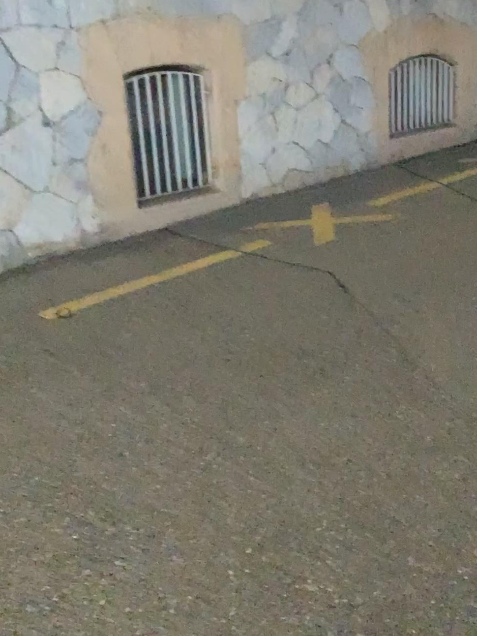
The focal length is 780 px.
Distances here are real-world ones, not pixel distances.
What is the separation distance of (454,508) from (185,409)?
1.23 m

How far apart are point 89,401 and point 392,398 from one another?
1304 mm

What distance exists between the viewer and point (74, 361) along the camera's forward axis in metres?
3.93

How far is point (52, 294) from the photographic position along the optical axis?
5029 millimetres

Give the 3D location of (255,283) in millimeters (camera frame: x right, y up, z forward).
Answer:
(105, 208, 4764)

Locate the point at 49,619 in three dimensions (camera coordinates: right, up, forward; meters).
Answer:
(-0.52, -0.82, 2.26)

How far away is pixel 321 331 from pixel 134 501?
61.6 inches

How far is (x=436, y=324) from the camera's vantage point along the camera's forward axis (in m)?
3.97

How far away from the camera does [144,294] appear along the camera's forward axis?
477cm

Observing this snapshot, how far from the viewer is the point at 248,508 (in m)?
2.66

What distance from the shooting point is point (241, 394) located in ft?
11.2

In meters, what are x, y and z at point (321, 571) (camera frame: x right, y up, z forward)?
(0.24, -0.73, 2.33)

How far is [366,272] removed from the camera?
475cm

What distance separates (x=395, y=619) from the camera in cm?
213

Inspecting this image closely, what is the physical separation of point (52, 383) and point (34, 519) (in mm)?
1076

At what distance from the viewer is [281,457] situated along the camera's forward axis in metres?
2.93
